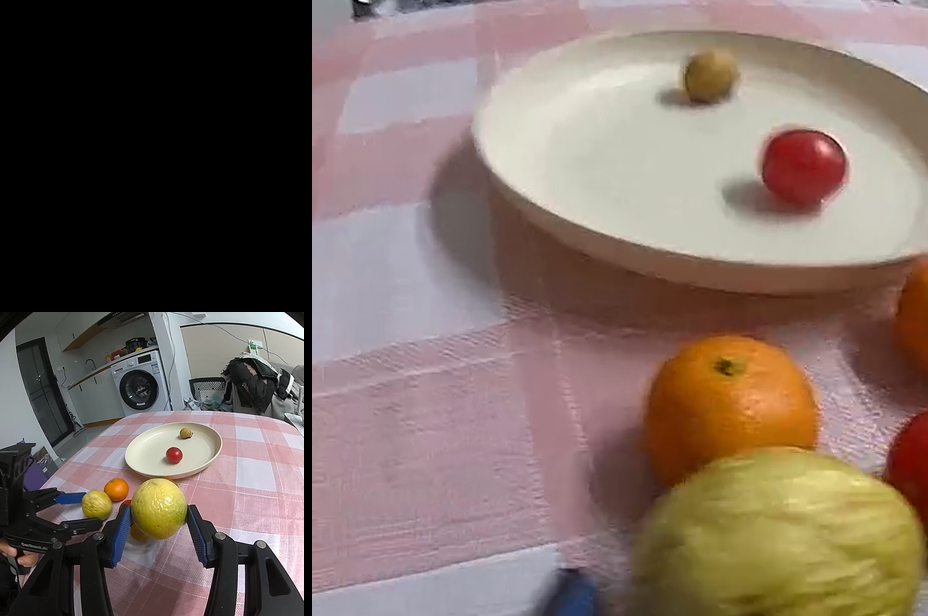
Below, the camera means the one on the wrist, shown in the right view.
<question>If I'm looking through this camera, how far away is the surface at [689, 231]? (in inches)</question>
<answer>~8.8 in</answer>
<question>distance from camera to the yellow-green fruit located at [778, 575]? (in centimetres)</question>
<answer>~9.3 cm</answer>
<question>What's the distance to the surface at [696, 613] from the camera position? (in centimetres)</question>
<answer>~9.6 cm</answer>
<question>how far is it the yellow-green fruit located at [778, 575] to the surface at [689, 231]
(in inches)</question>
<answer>~5.8 in</answer>
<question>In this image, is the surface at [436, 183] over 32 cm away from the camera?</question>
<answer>no</answer>
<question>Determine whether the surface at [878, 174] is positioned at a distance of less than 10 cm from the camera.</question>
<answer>no</answer>
